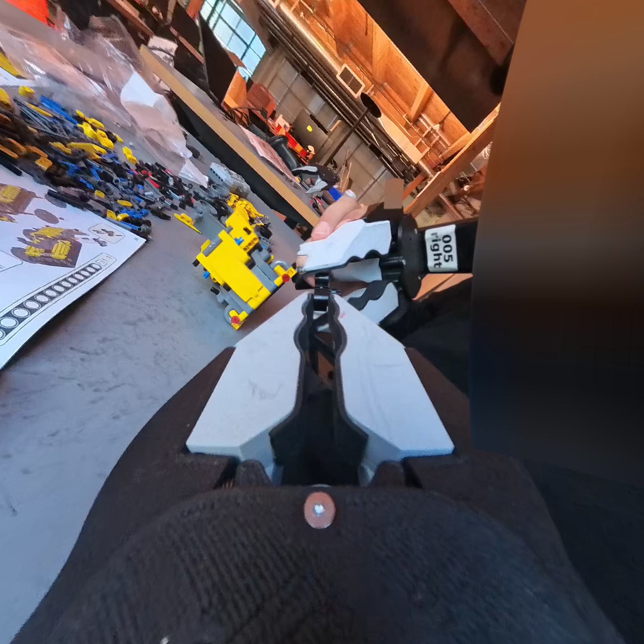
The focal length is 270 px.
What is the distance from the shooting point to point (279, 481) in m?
0.24

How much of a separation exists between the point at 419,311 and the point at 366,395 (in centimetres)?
39.7

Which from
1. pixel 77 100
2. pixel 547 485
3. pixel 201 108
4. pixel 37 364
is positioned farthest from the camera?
pixel 201 108

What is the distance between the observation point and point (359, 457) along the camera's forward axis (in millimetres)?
72

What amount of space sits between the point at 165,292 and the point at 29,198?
11.8 centimetres

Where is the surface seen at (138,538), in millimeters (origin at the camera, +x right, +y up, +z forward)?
(-32, -37, 46)

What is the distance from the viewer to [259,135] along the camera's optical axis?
3.620 feet

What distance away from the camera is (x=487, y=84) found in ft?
10.55

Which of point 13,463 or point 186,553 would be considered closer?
point 186,553

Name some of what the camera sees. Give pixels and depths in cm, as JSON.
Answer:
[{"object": "table", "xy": [87, 400], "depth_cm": 14.8}, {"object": "booklet", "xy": [52, 265], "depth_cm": 18.3}]

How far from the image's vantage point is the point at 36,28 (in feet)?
1.58

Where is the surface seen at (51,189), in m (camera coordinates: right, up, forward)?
(-0.236, 0.116, 0.236)

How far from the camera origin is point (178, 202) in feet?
1.32

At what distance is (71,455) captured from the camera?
0.420 ft

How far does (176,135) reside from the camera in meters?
0.50

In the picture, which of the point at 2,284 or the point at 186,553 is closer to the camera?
the point at 186,553

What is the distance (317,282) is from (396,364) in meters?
0.08

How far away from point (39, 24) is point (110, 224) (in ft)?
2.00
